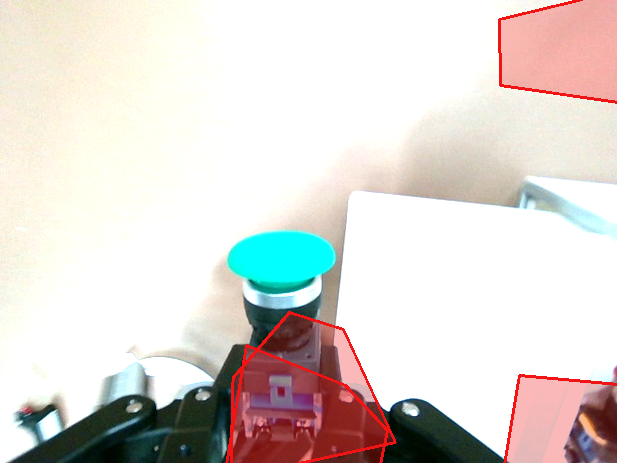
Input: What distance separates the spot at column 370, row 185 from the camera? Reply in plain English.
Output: I'd estimate 364 millimetres.
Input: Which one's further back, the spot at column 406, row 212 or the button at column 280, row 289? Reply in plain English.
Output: The spot at column 406, row 212 is farther.
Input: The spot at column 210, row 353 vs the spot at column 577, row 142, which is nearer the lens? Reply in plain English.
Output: The spot at column 577, row 142.
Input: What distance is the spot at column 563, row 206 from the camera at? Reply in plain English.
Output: Estimated at 275 millimetres.
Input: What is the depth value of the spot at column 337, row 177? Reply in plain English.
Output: The spot at column 337, row 177 sits about 367 millimetres away.
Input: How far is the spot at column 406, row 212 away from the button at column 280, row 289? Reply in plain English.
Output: ~169 millimetres
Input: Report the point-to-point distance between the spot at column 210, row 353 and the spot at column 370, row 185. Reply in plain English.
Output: roughly 289 millimetres
